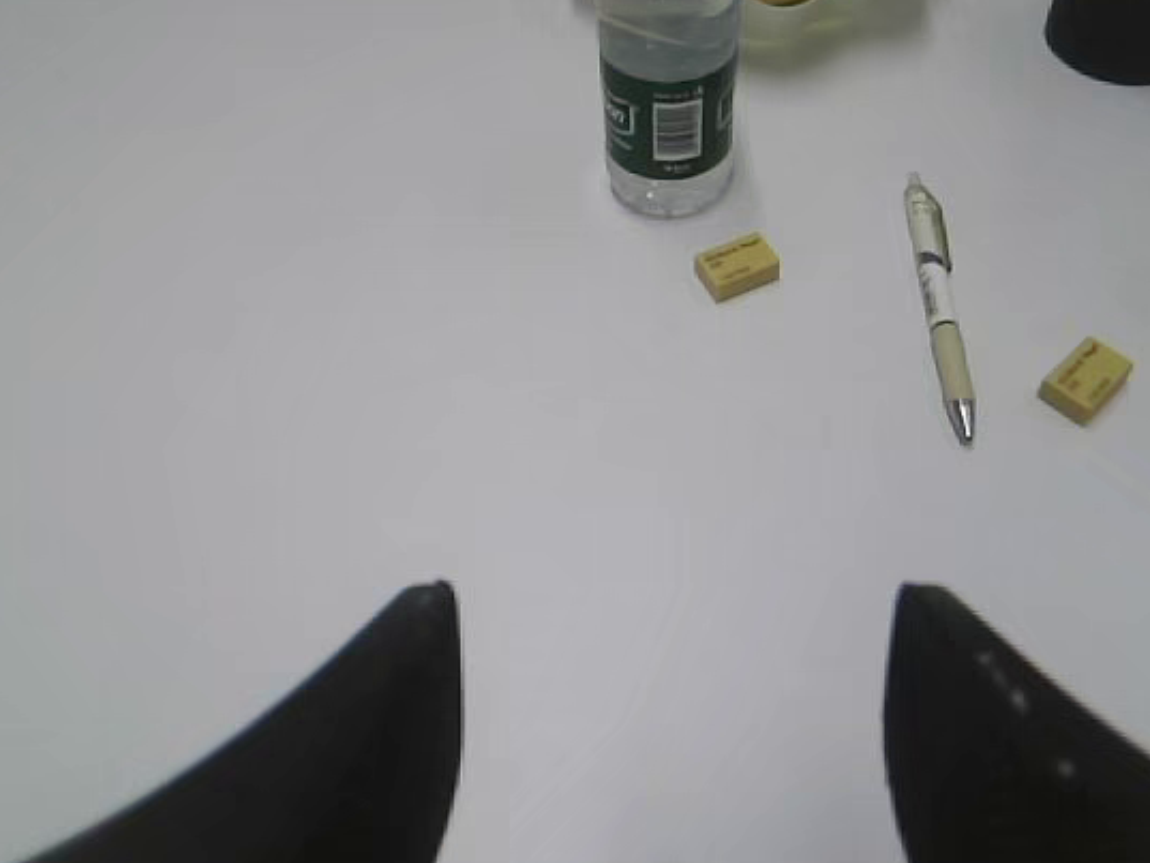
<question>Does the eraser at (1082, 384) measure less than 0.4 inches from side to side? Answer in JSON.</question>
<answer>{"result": false}</answer>
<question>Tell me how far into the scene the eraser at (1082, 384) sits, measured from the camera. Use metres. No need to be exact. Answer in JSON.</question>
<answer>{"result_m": 0.41}</answer>
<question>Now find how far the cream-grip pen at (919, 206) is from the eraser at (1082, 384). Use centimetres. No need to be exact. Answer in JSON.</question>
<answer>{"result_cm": 11}</answer>
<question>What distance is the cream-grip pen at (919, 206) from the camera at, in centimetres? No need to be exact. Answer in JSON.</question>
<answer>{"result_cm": 47}</answer>
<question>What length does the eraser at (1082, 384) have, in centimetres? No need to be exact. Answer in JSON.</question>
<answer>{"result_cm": 3}</answer>
